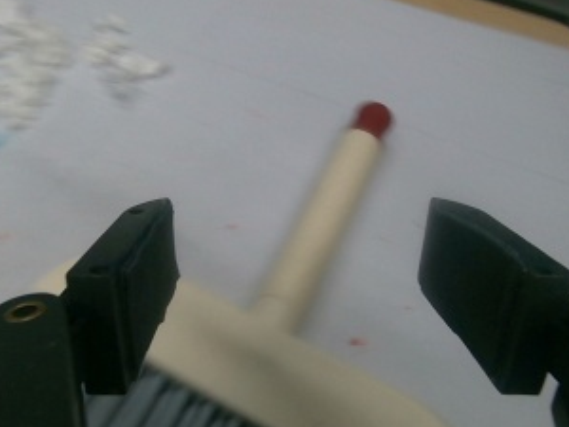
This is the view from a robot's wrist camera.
viewer distance to the brush near x=312, y=262 ... 18.1 centimeters
range pixel x=289, y=44 to the brush near x=312, y=262 ... 15.9 centimeters
camera-to-pixel x=289, y=44 distance ... 26.9 centimeters
